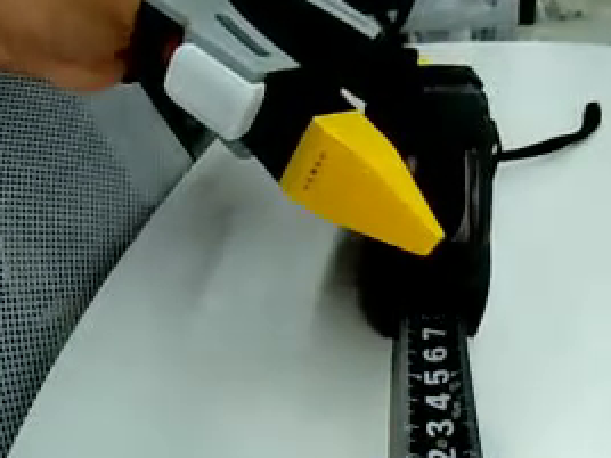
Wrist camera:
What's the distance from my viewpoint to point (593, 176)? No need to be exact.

9 inches

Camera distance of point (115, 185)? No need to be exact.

12 inches

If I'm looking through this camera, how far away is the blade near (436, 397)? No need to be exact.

6 inches

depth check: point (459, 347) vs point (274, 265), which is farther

Point (274, 265)

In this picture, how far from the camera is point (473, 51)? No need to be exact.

18 inches

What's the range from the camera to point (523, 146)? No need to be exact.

10 inches

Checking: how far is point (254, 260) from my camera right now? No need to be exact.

9 inches

